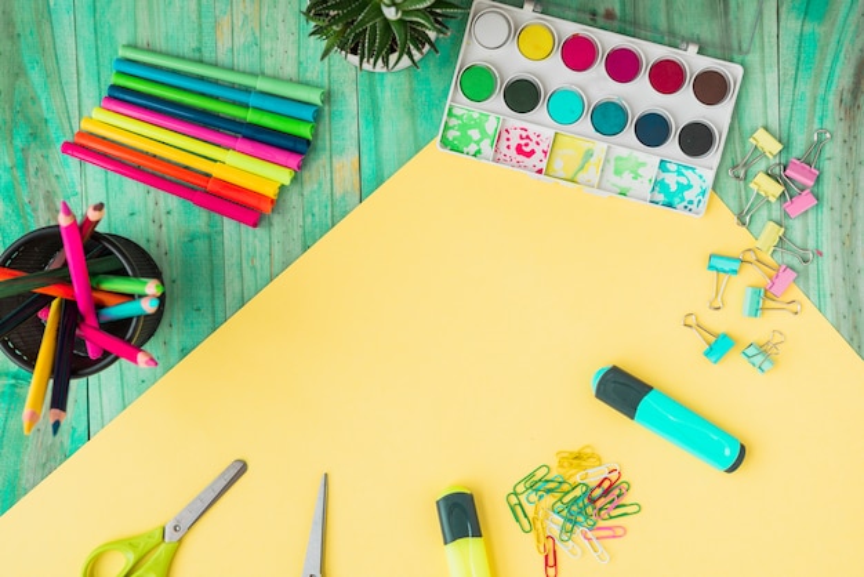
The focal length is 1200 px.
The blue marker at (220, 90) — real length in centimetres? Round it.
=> Approximately 15 cm
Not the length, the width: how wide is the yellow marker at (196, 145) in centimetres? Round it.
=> Approximately 1 cm
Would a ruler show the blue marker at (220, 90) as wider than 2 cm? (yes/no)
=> No
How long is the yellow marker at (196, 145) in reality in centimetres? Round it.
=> Approximately 15 cm
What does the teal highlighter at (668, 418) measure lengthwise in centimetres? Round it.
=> Approximately 12 cm
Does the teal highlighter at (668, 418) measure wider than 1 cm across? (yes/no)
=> Yes
